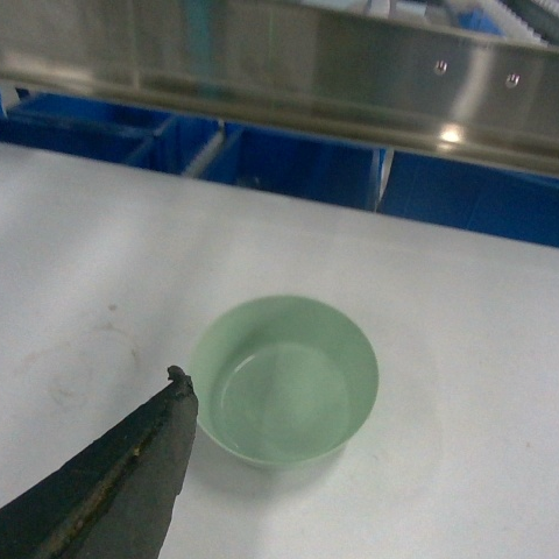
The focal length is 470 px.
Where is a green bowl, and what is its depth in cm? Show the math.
Position in the image: (285, 379)
Edge pixels: (271, 296), (301, 462)
Size in pixels = √((301 - 271)² + (462 - 296)²) = 169 px
Actual size ≈ 11.4 cm
Depth = focal length × actual size / size in pixels = 470 × 11.4 / 169 = 31.7 cm
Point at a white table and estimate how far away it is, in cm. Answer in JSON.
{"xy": [71, 233], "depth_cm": 41.6}
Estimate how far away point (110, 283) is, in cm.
38.4
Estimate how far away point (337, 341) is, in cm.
34.3
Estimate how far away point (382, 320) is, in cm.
39.0
